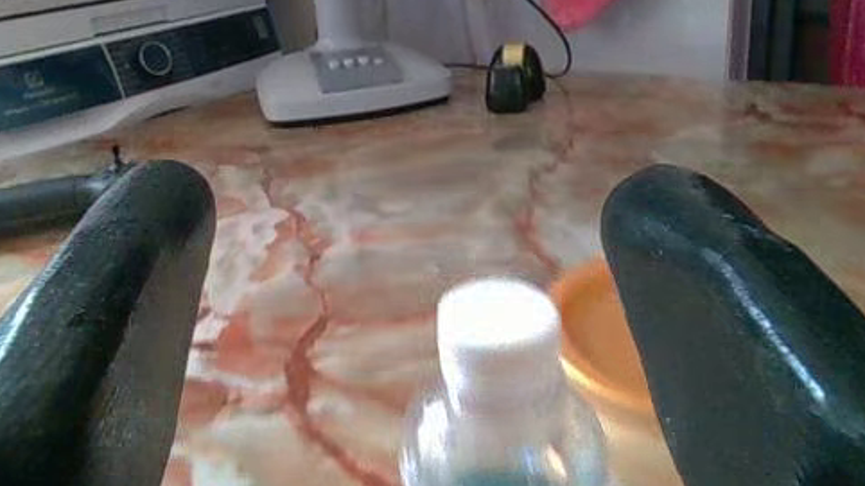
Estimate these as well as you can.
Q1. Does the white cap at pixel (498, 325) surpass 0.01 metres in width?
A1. Yes

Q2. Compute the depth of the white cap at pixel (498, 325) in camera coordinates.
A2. 0.171 metres

